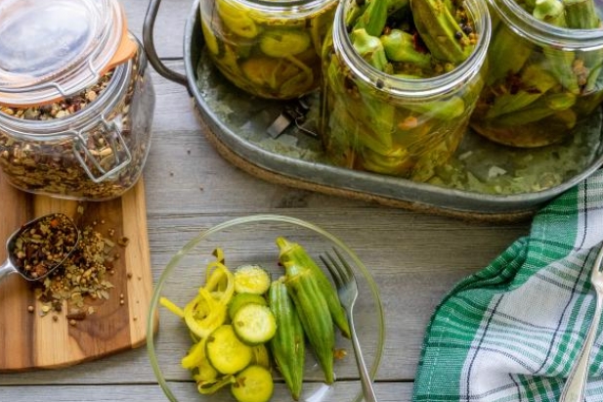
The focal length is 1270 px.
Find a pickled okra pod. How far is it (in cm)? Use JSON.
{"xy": [311, 309], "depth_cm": 72.1}
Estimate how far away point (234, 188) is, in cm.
77.4
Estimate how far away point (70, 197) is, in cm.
75.3
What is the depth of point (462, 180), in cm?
74.7
